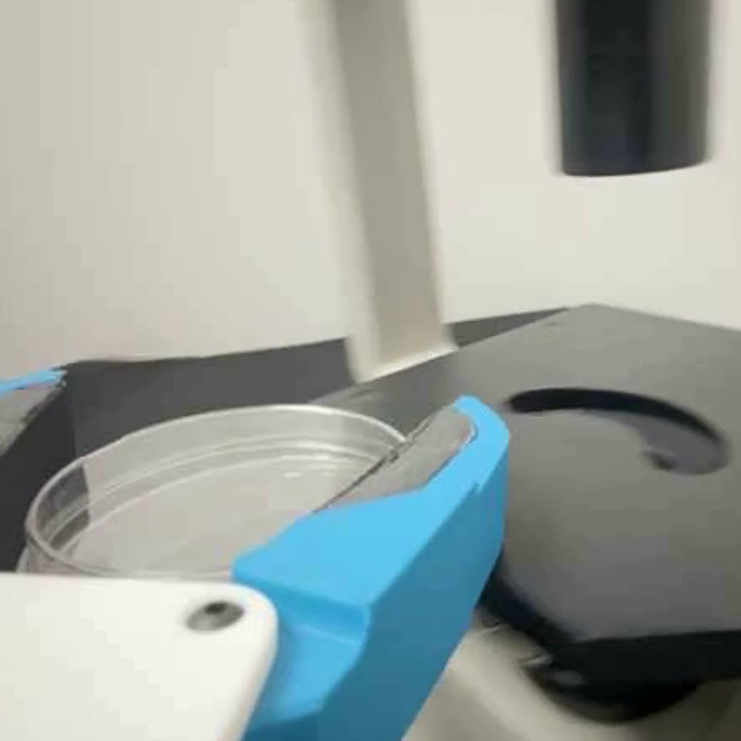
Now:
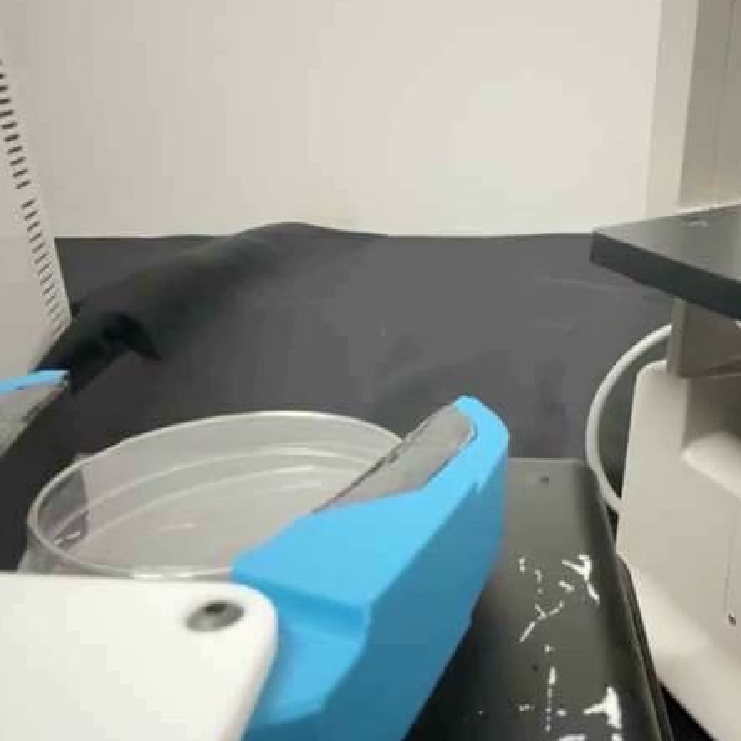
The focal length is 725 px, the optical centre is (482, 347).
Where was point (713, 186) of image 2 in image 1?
[407, 338]
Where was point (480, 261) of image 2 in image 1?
[294, 372]
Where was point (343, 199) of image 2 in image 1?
[144, 325]
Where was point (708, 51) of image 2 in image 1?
[374, 221]
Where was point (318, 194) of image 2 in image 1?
[115, 324]
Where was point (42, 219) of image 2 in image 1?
out of view
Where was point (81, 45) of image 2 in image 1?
out of view
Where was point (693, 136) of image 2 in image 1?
[378, 298]
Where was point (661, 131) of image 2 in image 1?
[351, 294]
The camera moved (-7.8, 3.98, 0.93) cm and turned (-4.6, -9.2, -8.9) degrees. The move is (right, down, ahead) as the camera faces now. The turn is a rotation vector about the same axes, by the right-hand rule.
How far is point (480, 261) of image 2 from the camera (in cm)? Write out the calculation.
Match in image 1: (294, 372)
Lens distortion: small
Corrected for the turn = (294, 372) rotated by (4.6, 9.2, 8.9) degrees = (417, 294)
Parallax in x = 417 - 480 = -63 px
Pixels from centre = 417 - 482 = -65 px
Depth = (focal length * move right - pixels from centre * move ahead) / parallax = (725 * (-7.8) - (-65) * 0.93) / (-63) = (-5655 - (-60.45)) / (-63) = -5594.55 / (-63) = 88.8 cm
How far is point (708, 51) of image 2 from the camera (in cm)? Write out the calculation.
Match in image 1: (374, 221)
Lens distortion: small
Corrected for the turn = (374, 221) rotated by (4.6, 9.2, 8.9) degrees = (515, 155)
Parallax in x = 515 - 708 = -193 px
Pixels from centre = 515 - 482 = 33 px
Depth = (focal length * move right - pixels from centre * move ahead) / parallax = (725 * (-7.8) - 33 * 0.93) / (-193) = (-5655 - 30.69) / (-193) = -5685.69 / (-193) = 29.5 cm
